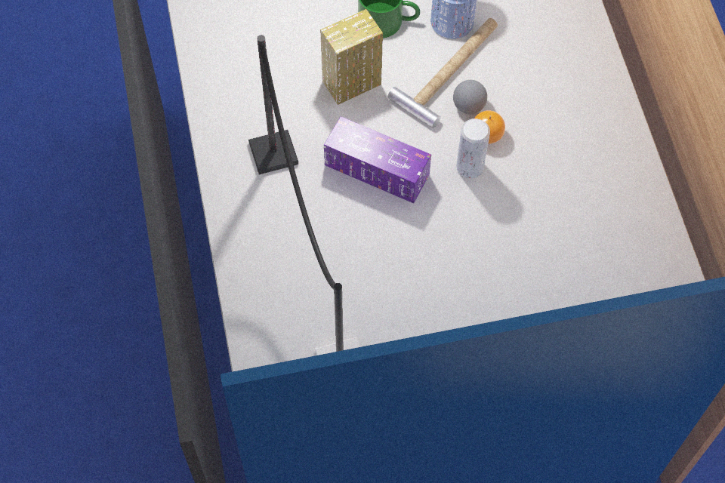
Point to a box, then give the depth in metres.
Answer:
[377,159], 2.382 metres

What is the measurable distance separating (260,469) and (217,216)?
0.481m

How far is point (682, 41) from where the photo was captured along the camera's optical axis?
2.432m

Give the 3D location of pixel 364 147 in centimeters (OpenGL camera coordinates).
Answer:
(0.4, 17.5, -239.4)

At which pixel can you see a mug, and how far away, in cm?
(388, 13), 253.5 cm

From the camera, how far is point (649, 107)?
2.683m

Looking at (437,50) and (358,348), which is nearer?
(358,348)

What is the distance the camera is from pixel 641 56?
2.672 m

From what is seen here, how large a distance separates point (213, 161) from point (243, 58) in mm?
245

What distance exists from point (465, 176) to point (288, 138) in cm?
34.8

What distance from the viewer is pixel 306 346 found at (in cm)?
229.2

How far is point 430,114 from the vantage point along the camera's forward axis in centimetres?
248.7

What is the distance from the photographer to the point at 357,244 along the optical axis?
7.828 feet

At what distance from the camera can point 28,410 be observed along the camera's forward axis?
3158mm

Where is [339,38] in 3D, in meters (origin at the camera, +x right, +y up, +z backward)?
(-0.043, 0.378, -2.392)

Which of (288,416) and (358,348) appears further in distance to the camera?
(288,416)

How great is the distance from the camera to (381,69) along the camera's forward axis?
2.503 m

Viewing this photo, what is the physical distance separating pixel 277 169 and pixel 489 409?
0.616 metres

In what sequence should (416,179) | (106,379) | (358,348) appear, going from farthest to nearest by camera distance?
(106,379) > (416,179) > (358,348)
